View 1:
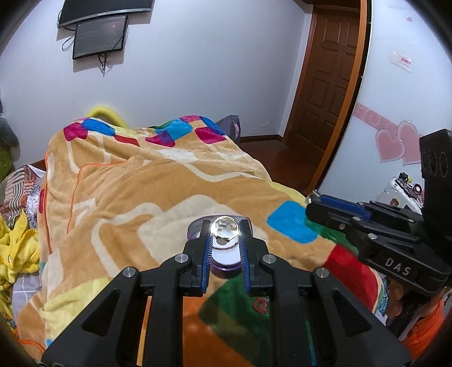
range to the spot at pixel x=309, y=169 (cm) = 182
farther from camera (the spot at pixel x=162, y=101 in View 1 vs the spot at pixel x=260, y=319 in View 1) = spot at pixel x=162, y=101 in View 1
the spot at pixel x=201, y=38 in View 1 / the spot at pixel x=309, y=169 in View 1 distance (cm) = 173
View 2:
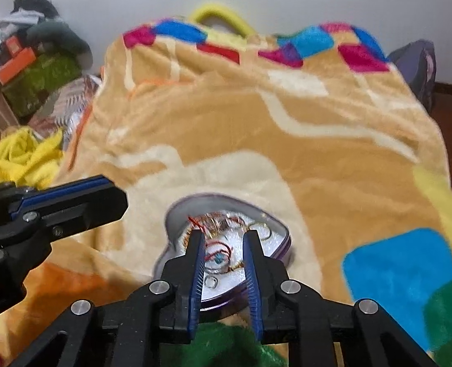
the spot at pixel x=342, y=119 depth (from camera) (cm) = 29
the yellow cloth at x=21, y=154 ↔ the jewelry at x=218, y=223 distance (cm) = 67
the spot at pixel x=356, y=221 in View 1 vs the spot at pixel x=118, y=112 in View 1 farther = spot at pixel x=118, y=112 in View 1
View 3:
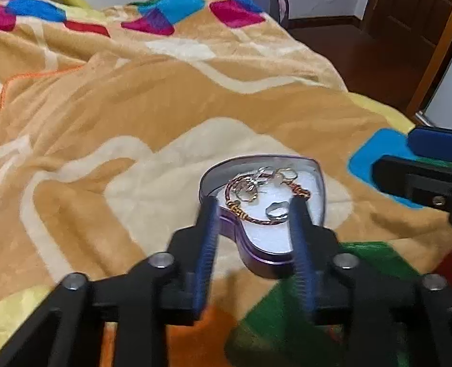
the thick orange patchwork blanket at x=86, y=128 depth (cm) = 27
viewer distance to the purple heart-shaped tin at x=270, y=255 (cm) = 19
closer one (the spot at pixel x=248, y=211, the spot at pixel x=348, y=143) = spot at pixel x=248, y=211
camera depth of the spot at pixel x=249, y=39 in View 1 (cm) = 123
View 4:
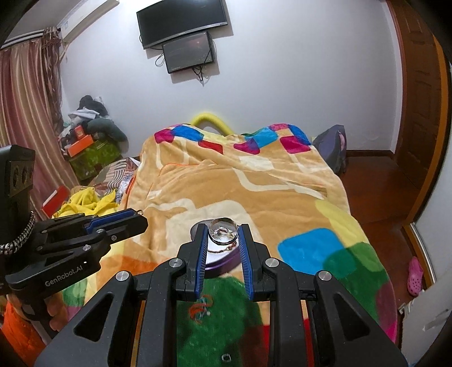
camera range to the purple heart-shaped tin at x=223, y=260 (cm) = 23
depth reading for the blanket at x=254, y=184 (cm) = 39
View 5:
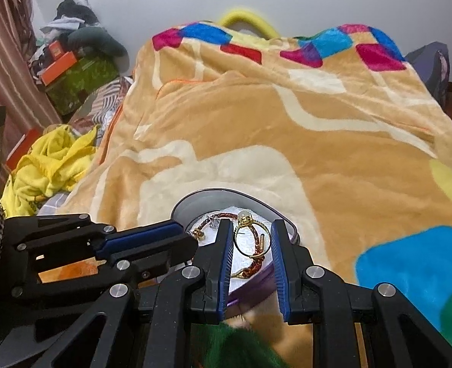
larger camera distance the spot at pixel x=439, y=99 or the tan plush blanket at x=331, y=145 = spot at pixel x=439, y=99
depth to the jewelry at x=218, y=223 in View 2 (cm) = 20
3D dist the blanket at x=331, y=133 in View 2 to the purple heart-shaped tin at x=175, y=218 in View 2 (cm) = 19
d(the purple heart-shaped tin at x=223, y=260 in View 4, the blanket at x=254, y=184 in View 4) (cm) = 21
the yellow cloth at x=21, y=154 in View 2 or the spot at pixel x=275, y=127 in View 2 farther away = yellow cloth at x=21, y=154 in View 2
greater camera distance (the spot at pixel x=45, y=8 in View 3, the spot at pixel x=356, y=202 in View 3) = spot at pixel x=45, y=8 in View 3
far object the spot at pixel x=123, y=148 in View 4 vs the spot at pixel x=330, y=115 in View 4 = spot at pixel x=123, y=148 in View 4
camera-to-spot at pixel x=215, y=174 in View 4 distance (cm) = 42
